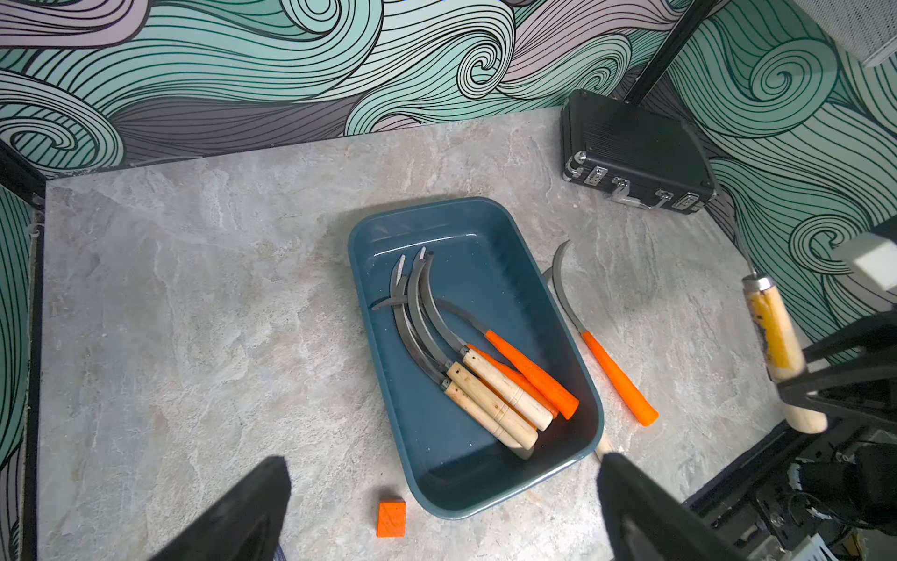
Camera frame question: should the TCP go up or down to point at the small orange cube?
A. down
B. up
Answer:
A
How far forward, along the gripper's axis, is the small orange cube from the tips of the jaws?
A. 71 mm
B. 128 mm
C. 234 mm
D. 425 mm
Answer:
B
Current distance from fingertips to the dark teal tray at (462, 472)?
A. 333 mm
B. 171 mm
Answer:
A
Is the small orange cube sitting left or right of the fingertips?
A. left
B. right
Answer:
A
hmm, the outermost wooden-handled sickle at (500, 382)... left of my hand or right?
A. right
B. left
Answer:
A
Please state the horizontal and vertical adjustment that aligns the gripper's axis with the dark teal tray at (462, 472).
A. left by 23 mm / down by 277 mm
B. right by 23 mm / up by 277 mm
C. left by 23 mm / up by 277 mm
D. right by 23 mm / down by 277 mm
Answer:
D
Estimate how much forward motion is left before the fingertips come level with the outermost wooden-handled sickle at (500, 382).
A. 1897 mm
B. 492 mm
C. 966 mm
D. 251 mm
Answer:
D
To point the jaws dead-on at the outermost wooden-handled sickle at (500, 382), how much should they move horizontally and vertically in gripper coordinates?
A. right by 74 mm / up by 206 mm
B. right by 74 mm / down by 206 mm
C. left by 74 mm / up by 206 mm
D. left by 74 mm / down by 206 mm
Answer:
B
